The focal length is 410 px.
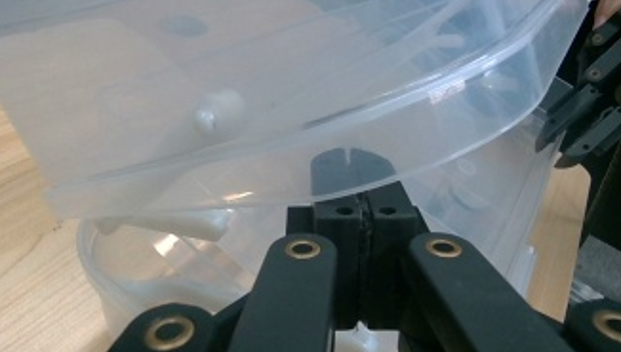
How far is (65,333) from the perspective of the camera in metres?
0.24

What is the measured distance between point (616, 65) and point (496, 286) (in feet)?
0.81

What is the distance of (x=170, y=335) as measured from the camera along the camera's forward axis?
0.199 feet

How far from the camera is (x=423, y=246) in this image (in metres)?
0.08

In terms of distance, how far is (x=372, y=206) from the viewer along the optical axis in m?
0.09

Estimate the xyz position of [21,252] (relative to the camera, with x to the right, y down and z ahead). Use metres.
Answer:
(-0.191, 0.051, 0.271)

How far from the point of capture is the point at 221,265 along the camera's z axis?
290mm

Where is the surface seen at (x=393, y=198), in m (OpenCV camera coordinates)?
(0.019, 0.005, 0.093)

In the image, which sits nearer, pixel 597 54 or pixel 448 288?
pixel 448 288

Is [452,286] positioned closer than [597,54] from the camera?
Yes

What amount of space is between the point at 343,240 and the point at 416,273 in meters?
0.02

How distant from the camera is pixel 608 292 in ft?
3.86

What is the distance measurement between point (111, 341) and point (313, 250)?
0.23 m

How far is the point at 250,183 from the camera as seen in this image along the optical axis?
3.92 inches

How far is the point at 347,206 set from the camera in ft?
0.30

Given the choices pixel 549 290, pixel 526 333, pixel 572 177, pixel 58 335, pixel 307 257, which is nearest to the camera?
pixel 526 333
